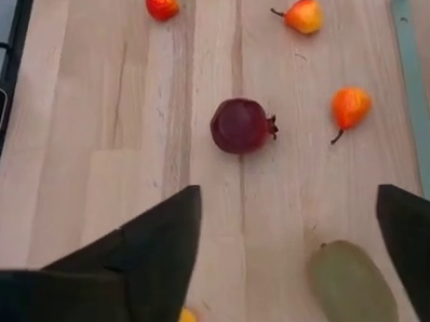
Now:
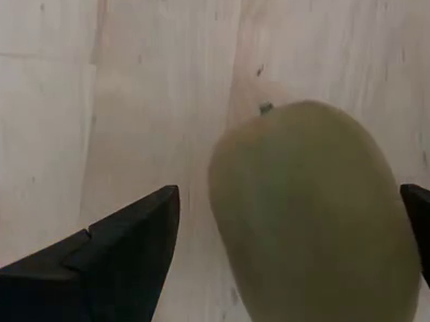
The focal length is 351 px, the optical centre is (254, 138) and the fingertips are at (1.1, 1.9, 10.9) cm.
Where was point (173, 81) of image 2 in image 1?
[278, 237]
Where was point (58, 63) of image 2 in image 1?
[229, 237]
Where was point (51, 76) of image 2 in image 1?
[228, 245]
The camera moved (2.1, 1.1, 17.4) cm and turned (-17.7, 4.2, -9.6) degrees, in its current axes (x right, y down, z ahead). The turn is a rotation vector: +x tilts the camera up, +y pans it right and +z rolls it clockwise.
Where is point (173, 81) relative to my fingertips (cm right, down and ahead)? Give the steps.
Match in image 1: (278, 237)
Lens distortion: small
Corrected for the turn = (278, 237) rotated by (17.7, -4.2, 9.6) degrees = (244, 127)
Parallax in x = 244 − 173 = 71 px
Pixels from centre = 244 − 254 = -10 px
Depth = (focal length × move right − pixels from centre × move ahead) / parallax = (351 × 2.1 − (-10) × 17.4) / 71 = (737.1 − (-174)) / 71 = 911.1 / 71 = 12.8 cm
Right of the camera = (x − centre x) × depth / focal length = (173 − 254) × 12.8 / 351 = -3.0 cm
Down from the camera = (y − centre y) × depth / focal length = (81 − 138) × 12.8 / 351 = -2.1 cm
Offset = (right, down, depth) − fingertips = (-3.0, -2.1, 12.8) − (1.1, 1.9, 10.9) = (-4.1, -4.0, 1.9) cm
Between the fingers? no
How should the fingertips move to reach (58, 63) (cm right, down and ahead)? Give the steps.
Match in image 1: (229, 237)
Lens distortion: small
Corrected for the turn = (229, 237) rotated by (17.7, -4.2, 9.6) degrees = (197, 119)
Parallax in x = 197 − 58 = 139 px
Pixels from centre = 197 − 254 = -57 px
Depth = (focal length × move right − pixels from centre × move ahead) / parallax = (351 × 2.1 − (-57) × 17.4) / 139 = (737.1 − (-991.8)) / 139 = 1728.9 / 139 = 12.4 cm
Right of the camera = (x − centre x) × depth / focal length = (58 − 254) × 12.4 / 351 = -6.9 cm
Down from the camera = (y − centre y) × depth / focal length = (63 − 138) × 12.4 / 351 = -2.6 cm
Offset = (right, down, depth) − fingertips = (-6.9, -2.6, 12.4) − (1.1, 1.9, 10.9) = (-8.0, -4.5, 1.5) cm
Between the fingers? no
